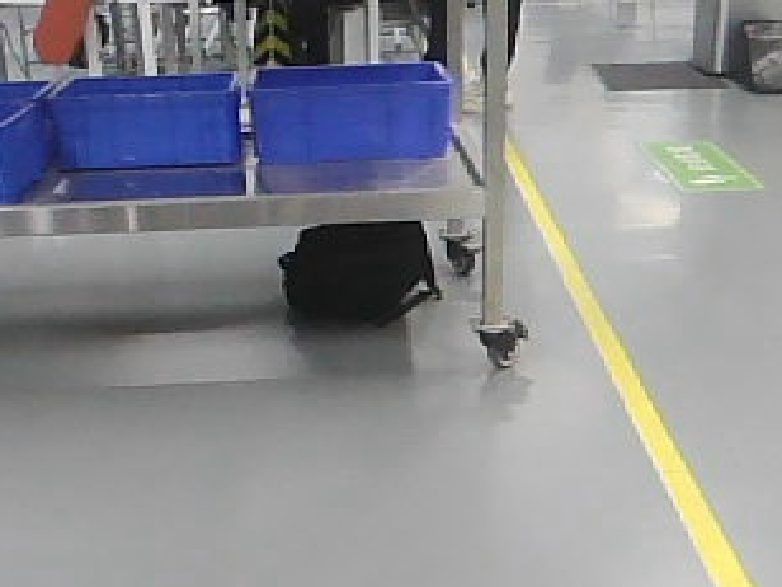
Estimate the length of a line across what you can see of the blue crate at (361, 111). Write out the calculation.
Real span ≈ 42.9 cm
Edges: (255, 114), (450, 109)
Span in the image = √((450 - 255)² + (114 - 109)²) = 195 px
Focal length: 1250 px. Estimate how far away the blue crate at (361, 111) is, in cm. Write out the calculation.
Depth = focal length × real span / span in the image = 1250 × 42.9 / 195 = 275.0 cm
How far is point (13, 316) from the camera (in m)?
2.985
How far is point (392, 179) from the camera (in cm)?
258.2
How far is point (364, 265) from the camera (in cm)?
282.2
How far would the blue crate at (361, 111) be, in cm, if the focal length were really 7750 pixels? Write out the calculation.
Depth = focal length × real span / span in the image = 7750 × 42.9 / 195 = 1705.0 cm
